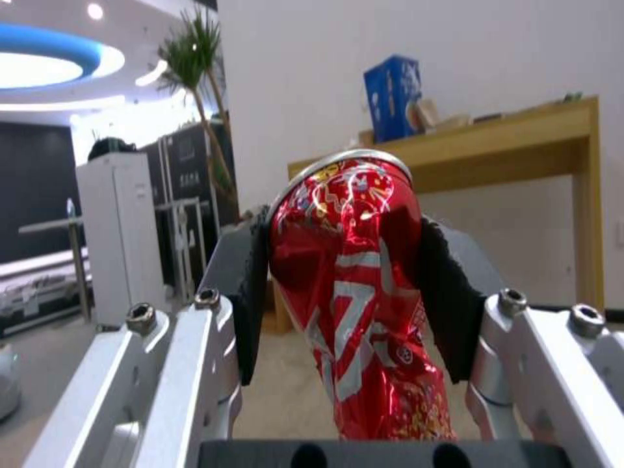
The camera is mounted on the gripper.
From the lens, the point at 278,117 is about 2.47 meters away.
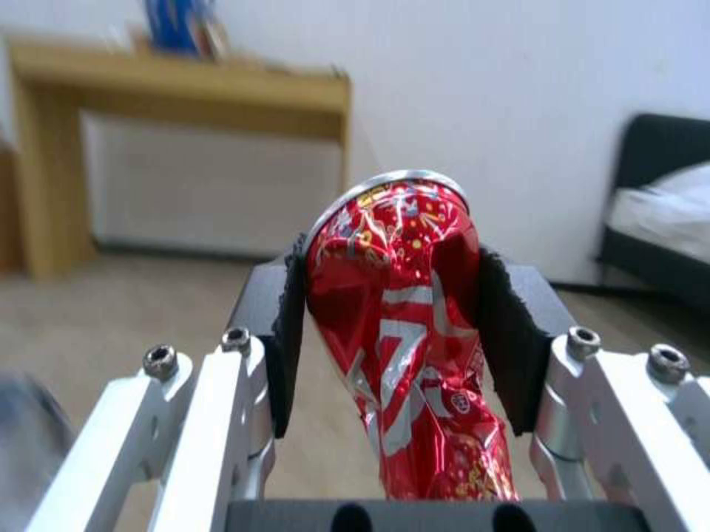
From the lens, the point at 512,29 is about 2.01 meters away.
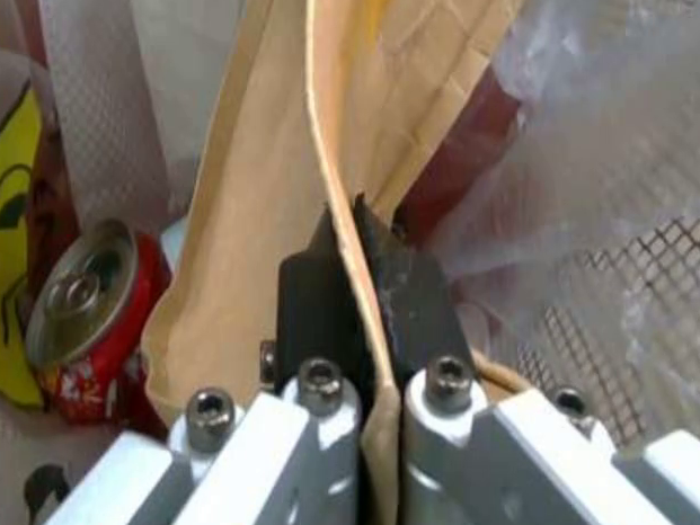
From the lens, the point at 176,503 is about 0.08 meters away.
